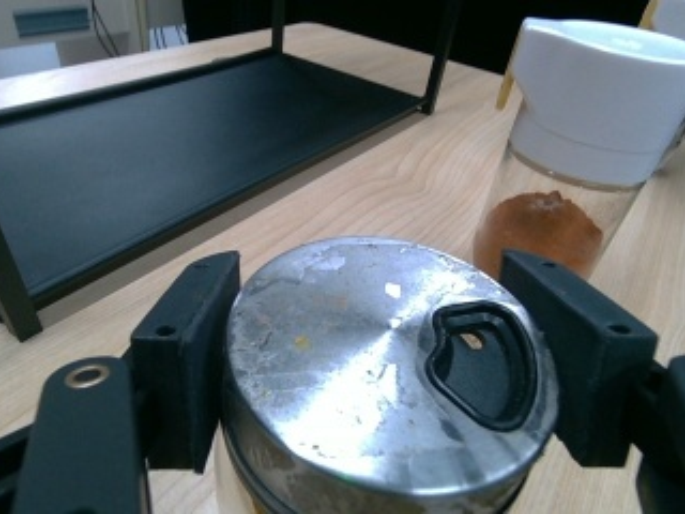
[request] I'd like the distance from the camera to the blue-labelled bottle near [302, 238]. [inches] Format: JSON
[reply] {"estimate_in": null}
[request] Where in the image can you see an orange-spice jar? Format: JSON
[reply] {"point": [576, 161]}
